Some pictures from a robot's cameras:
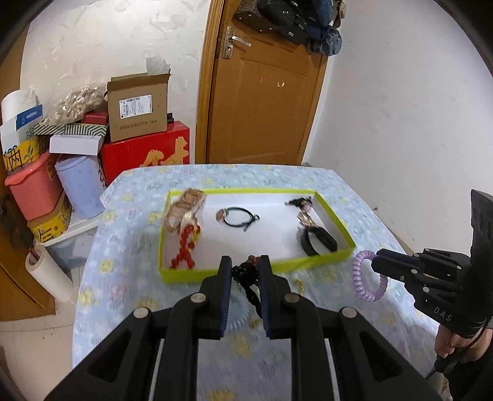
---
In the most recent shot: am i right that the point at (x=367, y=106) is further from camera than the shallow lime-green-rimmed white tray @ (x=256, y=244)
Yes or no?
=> yes
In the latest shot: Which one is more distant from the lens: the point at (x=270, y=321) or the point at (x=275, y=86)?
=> point at (x=275, y=86)
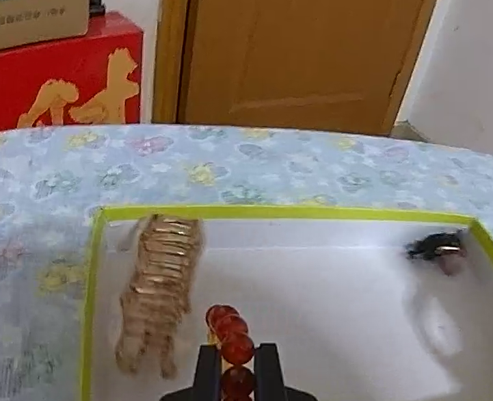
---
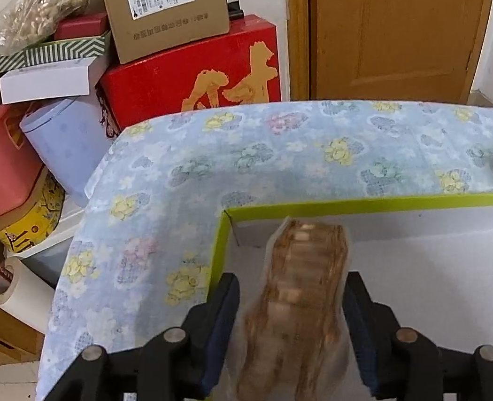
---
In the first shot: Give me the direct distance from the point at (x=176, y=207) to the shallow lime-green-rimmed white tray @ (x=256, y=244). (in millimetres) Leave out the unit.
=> 128
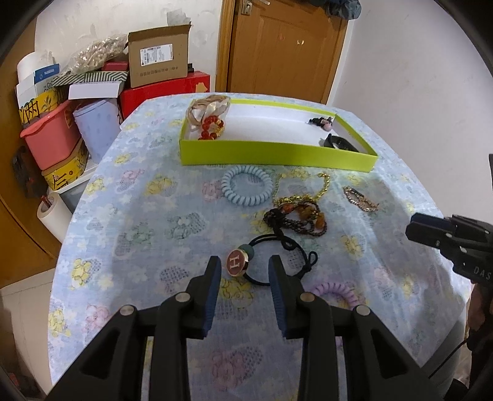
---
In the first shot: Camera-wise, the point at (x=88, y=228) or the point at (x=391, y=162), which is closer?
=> point at (x=88, y=228)
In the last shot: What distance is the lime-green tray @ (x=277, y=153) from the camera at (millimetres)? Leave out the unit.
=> 211
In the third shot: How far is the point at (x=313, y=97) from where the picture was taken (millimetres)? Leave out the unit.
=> 876
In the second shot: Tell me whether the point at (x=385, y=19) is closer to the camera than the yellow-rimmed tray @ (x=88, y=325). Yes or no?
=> no
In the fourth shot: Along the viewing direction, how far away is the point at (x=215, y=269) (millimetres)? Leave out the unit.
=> 102
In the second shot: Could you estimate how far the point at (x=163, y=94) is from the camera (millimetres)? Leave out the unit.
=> 980
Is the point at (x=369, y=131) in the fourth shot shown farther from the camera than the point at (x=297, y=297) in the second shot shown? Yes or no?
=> yes
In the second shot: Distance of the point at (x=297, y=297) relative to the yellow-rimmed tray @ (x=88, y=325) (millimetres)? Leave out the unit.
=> 127
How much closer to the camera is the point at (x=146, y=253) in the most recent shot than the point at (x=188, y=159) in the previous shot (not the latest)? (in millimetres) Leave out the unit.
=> 99
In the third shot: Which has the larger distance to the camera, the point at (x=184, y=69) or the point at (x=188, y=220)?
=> point at (x=184, y=69)
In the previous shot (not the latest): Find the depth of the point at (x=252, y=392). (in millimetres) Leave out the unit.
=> 78
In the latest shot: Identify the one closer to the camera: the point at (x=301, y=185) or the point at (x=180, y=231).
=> point at (x=180, y=231)
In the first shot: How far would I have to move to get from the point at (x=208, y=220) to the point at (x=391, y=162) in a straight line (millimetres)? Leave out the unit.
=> 1230
